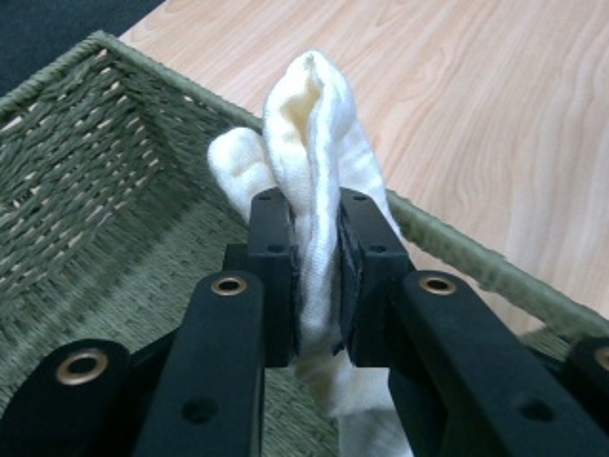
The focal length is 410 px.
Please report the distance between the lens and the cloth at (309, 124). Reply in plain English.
Looks like 110 millimeters.
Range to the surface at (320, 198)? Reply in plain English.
It's about 100 millimeters away.
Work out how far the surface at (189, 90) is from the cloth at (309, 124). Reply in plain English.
Estimated: 89 millimeters.
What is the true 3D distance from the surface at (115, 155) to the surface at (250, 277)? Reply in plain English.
roughly 198 millimeters
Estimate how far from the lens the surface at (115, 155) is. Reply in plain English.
I'd say 238 millimeters.
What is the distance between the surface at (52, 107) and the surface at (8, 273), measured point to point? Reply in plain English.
Approximately 100 millimeters.
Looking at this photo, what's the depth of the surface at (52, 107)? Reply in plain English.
187 millimeters.
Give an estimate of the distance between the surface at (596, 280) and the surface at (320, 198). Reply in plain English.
Estimated: 256 millimeters.
